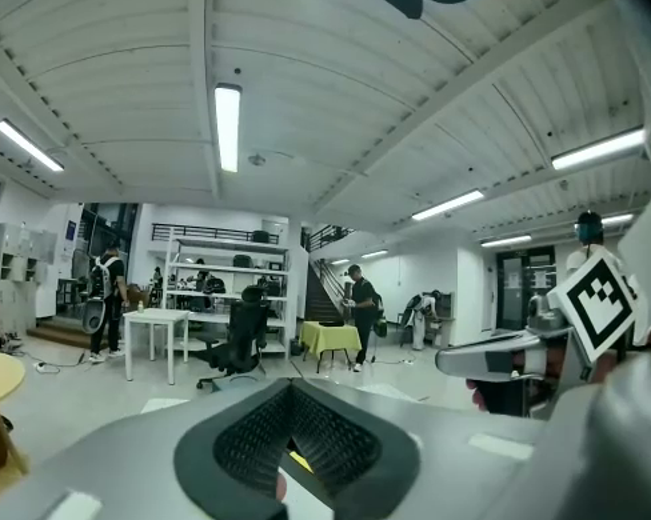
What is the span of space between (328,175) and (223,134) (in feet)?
5.823

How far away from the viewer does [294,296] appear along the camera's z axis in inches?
142.93

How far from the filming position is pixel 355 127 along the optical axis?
6.907 feet

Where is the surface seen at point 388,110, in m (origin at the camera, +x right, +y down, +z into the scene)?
(0.681, -1.528, 1.838)

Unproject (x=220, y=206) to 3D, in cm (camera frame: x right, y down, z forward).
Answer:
(-200.0, -110.1, 356.6)

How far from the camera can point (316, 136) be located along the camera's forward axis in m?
2.250

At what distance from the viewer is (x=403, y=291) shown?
5.795 metres

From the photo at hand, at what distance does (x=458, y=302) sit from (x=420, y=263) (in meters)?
1.454

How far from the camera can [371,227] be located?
484.9cm

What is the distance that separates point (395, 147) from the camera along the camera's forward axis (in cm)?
216.4

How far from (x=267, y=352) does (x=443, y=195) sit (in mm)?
4246

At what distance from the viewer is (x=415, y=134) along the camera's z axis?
195.1cm

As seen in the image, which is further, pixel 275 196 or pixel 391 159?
pixel 275 196

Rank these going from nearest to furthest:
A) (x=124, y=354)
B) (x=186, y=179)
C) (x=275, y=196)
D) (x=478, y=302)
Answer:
1. (x=124, y=354)
2. (x=186, y=179)
3. (x=275, y=196)
4. (x=478, y=302)

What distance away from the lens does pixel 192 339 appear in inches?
104.61

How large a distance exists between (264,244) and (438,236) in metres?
4.443

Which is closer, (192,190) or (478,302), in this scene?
(192,190)

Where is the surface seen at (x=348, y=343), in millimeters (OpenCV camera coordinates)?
(357, 1184, 2747)

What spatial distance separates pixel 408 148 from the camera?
2.396 meters

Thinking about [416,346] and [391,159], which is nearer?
[391,159]

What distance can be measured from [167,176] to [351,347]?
4.024 m

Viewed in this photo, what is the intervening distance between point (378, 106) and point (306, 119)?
2.458 ft

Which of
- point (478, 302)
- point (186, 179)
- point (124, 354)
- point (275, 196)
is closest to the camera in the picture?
point (124, 354)
